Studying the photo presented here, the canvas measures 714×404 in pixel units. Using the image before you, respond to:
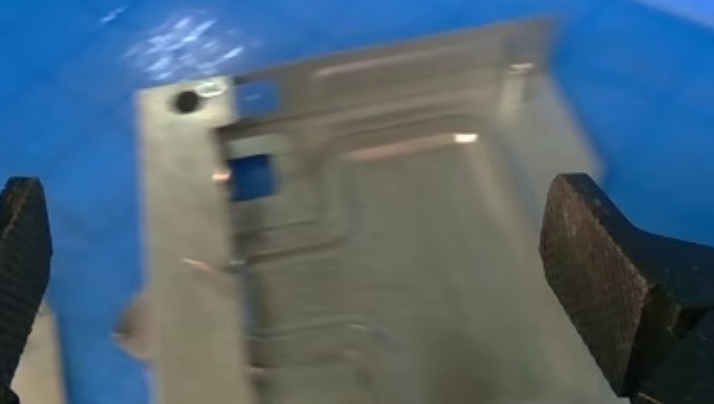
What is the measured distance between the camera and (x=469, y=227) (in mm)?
215

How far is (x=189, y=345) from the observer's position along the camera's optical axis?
175 mm

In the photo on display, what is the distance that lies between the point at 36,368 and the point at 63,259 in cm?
3.5

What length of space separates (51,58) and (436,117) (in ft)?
0.448

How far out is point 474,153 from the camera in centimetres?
22.9

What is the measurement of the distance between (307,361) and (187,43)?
0.125 m

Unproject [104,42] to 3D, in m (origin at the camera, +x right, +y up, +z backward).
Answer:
(-0.090, 0.057, -0.265)

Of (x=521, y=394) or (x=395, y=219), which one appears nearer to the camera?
(x=521, y=394)

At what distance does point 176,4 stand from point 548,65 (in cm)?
13.0

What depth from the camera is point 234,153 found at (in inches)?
8.82

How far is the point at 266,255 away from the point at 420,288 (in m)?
0.041

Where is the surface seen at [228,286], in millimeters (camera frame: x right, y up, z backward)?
(-31, -20, -185)

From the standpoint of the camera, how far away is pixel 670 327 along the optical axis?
12.3 cm

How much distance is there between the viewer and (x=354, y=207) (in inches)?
8.65

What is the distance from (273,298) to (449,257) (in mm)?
47

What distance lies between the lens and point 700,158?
0.745 ft

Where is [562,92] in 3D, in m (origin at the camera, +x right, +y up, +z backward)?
(0.060, 0.033, -0.242)

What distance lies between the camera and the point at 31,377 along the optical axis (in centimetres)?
19.0

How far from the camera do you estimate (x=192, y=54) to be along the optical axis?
0.260 m
